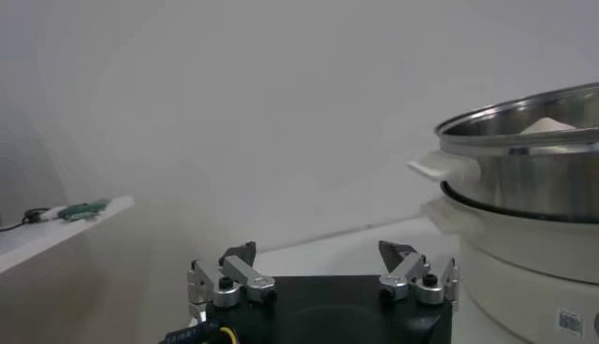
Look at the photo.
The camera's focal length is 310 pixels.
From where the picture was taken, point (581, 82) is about 59.6 cm away.
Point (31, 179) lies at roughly 68.9 cm from the camera.
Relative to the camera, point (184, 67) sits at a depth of 62.1 cm.
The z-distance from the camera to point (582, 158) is 22.3 cm.
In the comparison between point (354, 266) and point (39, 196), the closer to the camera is point (354, 266).
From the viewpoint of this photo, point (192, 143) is 65.8 cm away.
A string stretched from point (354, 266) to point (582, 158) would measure 38.2 cm.
